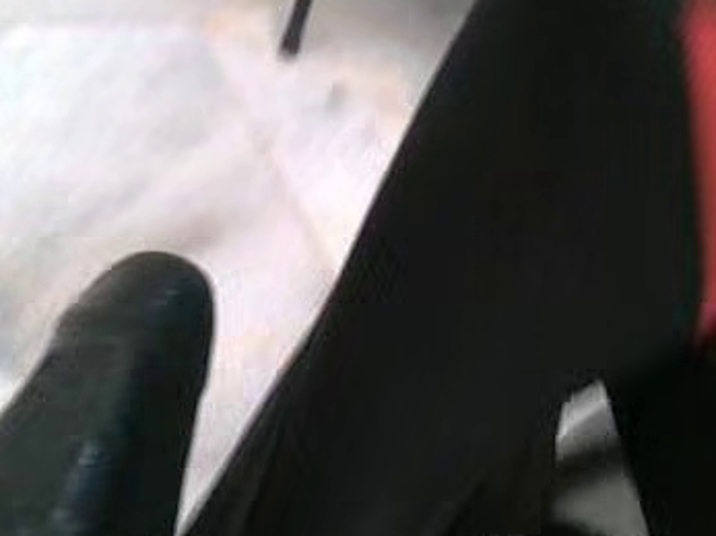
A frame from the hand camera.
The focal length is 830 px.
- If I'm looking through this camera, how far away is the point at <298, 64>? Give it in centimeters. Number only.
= 102.4
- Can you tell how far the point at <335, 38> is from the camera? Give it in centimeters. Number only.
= 106.0
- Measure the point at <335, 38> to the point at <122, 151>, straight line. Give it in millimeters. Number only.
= 322
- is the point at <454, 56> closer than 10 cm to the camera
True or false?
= True.
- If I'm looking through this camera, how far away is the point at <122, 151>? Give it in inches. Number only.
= 35.6
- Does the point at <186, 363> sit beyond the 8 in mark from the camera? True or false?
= False.
